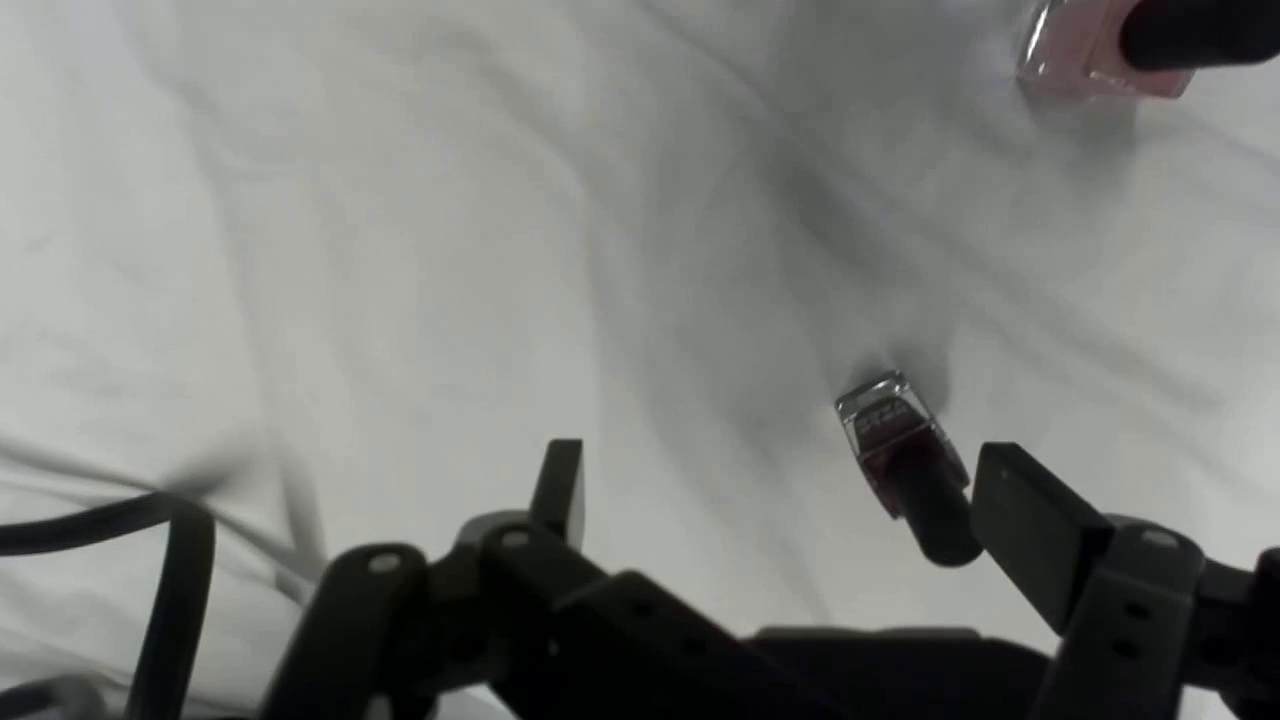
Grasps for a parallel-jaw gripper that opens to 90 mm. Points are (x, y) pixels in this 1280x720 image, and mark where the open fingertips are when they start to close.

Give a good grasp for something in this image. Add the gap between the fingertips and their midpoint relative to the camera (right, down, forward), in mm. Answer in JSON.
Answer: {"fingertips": [[845, 525], [989, 416]], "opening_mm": 53, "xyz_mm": [80, 32, 217]}

